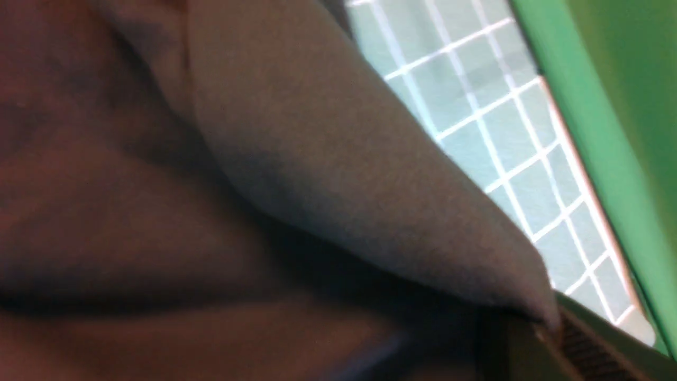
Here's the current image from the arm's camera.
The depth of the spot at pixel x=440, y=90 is 30.6 centimeters.
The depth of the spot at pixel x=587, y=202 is 34.6 centimeters.
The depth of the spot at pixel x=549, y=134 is 34.0 centimeters.
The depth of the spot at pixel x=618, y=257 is 35.1 centimeters.
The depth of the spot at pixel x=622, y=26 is 32.5 centimeters.
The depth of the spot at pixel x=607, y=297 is 34.1 centimeters.
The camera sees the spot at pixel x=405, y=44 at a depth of 30.1 centimeters.
